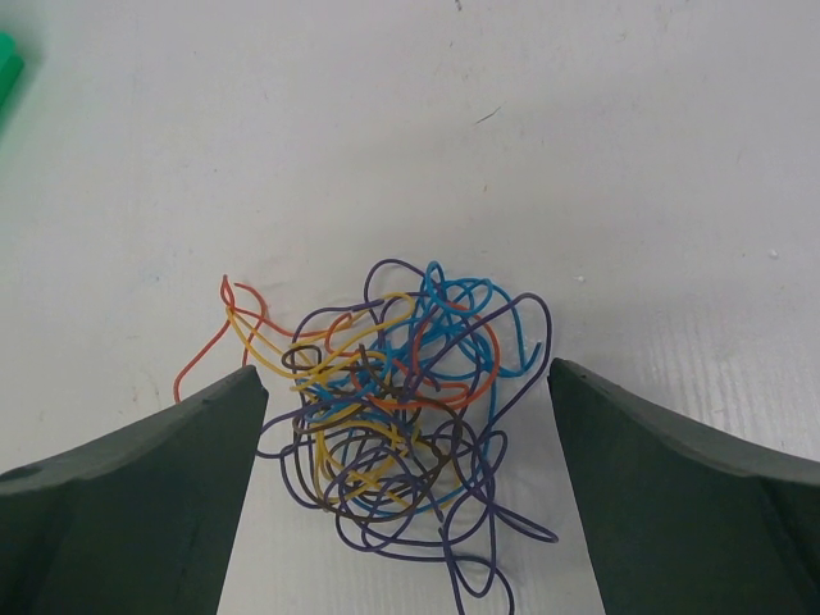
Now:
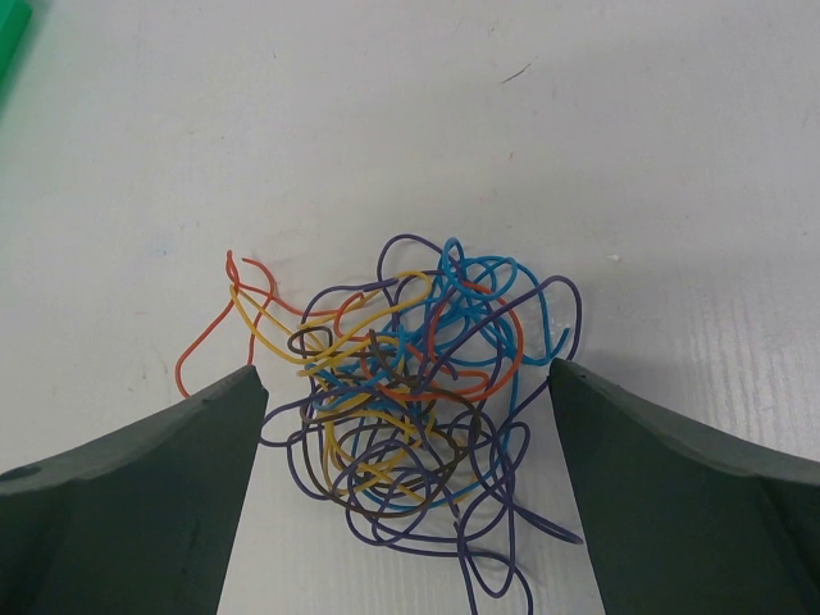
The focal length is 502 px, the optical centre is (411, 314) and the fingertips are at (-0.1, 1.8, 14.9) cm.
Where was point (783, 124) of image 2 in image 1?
[720, 162]
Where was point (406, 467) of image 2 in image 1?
[391, 477]
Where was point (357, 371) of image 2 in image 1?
[345, 386]
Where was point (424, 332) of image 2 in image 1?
[409, 348]
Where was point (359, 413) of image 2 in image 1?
[348, 423]
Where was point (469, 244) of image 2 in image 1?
[448, 267]
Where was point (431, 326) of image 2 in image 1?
[414, 342]
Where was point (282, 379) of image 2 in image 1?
[274, 395]
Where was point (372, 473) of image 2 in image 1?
[361, 480]
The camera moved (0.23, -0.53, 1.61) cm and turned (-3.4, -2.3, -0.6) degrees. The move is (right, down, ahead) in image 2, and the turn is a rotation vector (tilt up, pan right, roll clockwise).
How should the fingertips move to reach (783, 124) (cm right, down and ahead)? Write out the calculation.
Same point in image 1: (720, 162)
Lens distortion: small
Corrected for the turn = (720, 162) rotated by (3.4, 2.3, 0.6) degrees = (757, 128)
Shift in x = 757 - 783 = -26 px
Pixels from centre = 757 - 411 = 346 px
Depth = (focal length × move right - pixels from centre × move ahead) / shift = (502 × 0.23 - 346 × 1.61) / (-26) = (115.46 - 557.06) / (-26) = -441.6 / (-26) = 17.0 cm
Right of the camera ≈ 12.8 cm
Down from the camera ≈ -6.5 cm
From the fingertips = (right, down, depth) - fingertips = (12.8, -6.5, 17.0) - (-0.1, 1.8, 14.9) = (12.9, -8.3, 2.1) cm
Is that point where the fingertips would close? no
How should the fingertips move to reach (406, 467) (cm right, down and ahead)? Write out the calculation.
Same point in image 1: (391, 477)
Lens distortion: small
Corrected for the turn = (391, 477) rotated by (3.4, 2.3, 0.6) degrees = (410, 444)
Shift in y = 444 - 467 = -23 px
Pixels from centre = 444 - 314 = 130 px
Depth = (focal length × move down - pixels from centre × move ahead) / shift = (502 × (-0.53) - 130 × 1.61) / (-23) = (-266.06 - 209.3) / (-23) = -475.36 / (-23) = 20.7 cm
Right of the camera = (x - centre x) × depth / focal length = (406 - 411) × 20.7 / 502 = -0.2 cm
Down from the camera = (y - centre y) × depth / focal length = (467 - 314) × 20.7 / 502 = 6.3 cm
From the fingertips = (right, down, depth) - fingertips = (-0.2, 6.3, 20.7) - (-0.1, 1.8, 14.9) = (-0.1, 4.5, 5.8) cm
Is that point where the fingertips would close? no
